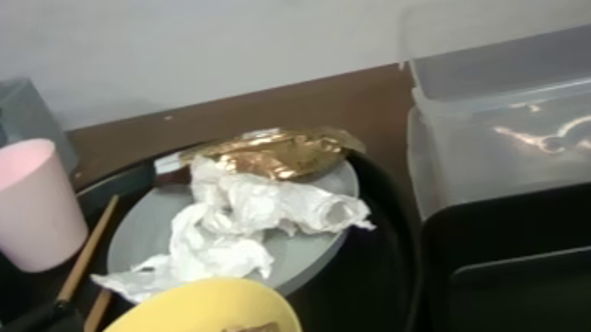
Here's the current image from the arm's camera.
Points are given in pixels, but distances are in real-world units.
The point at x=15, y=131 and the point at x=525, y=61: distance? About 50.3 centimeters
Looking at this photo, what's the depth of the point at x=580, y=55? About 50.3 centimeters
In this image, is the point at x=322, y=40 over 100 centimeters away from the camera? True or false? False
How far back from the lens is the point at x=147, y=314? About 30.0 centimeters
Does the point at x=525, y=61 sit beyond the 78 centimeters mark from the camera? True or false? False
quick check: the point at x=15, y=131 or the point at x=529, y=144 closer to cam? The point at x=529, y=144
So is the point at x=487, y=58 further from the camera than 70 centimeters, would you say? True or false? False
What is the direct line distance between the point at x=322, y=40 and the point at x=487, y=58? About 18.2 centimeters
